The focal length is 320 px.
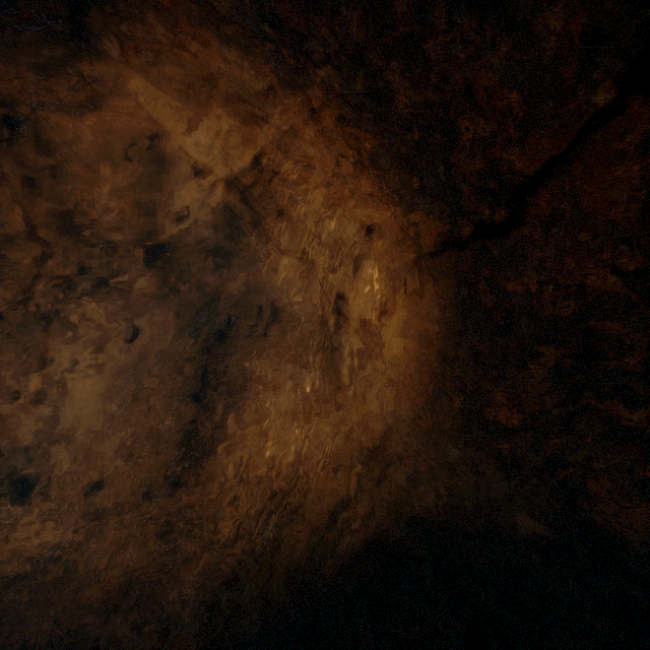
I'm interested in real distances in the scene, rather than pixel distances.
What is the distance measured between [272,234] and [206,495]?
3156mm

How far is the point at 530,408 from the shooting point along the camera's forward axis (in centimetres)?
206

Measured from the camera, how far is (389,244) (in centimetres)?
297

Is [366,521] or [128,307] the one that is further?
[128,307]

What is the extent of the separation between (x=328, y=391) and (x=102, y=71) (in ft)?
13.3

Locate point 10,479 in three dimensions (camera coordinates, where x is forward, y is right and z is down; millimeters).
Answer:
(4188, -4050, 1996)

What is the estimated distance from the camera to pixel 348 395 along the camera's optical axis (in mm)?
3666

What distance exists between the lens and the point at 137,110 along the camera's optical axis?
3713 mm

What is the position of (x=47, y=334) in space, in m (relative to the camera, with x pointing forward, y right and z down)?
(4.80, -4.10, 0.14)

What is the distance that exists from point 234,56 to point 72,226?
3503 millimetres

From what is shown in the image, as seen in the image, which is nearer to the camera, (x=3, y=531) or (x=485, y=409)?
(x=485, y=409)

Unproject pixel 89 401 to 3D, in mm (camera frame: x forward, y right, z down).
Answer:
(4930, -3566, 1163)

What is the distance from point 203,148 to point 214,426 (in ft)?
11.1

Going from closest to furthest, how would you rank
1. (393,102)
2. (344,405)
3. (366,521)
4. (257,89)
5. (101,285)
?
(393,102) → (366,521) → (257,89) → (344,405) → (101,285)

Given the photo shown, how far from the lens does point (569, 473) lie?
2135 millimetres

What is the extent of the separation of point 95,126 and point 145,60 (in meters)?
1.70

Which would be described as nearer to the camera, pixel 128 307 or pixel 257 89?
pixel 257 89

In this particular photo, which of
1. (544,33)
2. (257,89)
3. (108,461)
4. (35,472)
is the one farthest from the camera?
(35,472)

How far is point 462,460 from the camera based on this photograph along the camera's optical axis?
229 centimetres

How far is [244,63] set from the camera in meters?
2.57

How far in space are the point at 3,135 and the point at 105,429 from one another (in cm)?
357

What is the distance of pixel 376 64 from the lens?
1905mm

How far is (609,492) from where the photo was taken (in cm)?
204
